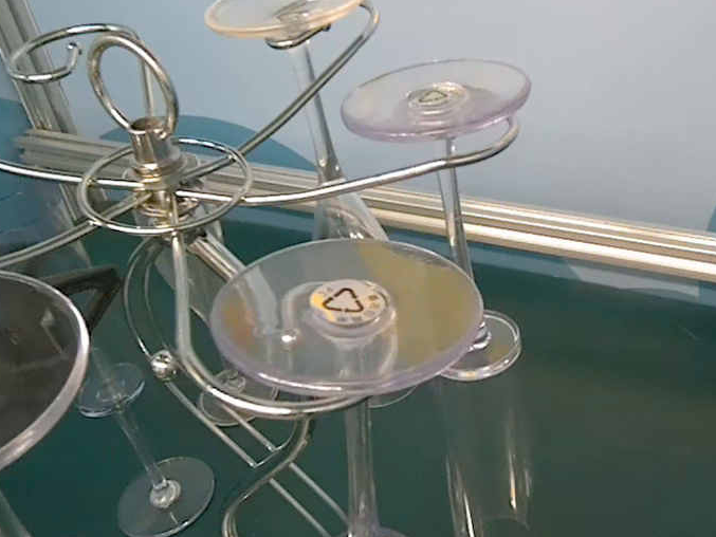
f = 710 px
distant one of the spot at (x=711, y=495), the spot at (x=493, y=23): the spot at (x=493, y=23)
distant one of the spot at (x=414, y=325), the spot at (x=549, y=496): the spot at (x=549, y=496)
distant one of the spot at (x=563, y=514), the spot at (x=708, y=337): the spot at (x=708, y=337)
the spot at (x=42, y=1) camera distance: 875 mm
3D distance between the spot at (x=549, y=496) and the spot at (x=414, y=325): 378 mm
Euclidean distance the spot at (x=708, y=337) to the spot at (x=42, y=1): 787 mm
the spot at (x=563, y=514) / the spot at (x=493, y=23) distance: 387 mm
